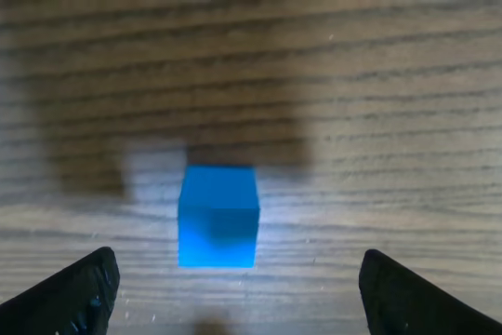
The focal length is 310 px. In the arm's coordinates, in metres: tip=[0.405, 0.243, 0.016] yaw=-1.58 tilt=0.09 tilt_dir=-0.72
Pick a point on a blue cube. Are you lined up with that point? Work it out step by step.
Blue cube: pixel (218, 216)
Spot straight below the gripper: (239, 254)
Offset right in the image ~ -0.007 m
Offset up in the image ~ 0.015 m
Image right, in the arm's axes = (cos(yaw), sin(yaw)) = (cos(-1.58), sin(-1.58)) = (-0.009, -1.000)
Image up, in the arm's axes = (-sin(yaw), cos(yaw)) = (1.000, -0.009)
Move = offset right * image right + offset up * image up = -0.007 * (-0.009, -1.000) + 0.015 * (1.000, -0.009) = (0.015, 0.007) m
Target = tip + move = (0.405, 0.243) + (0.015, 0.007) = (0.420, 0.250) m
Distance to move = sqrt(0.015**2 + 0.007**2) = 0.017 m
Lined up (within 0.02 m)? 0.017 < 0.02, so yes
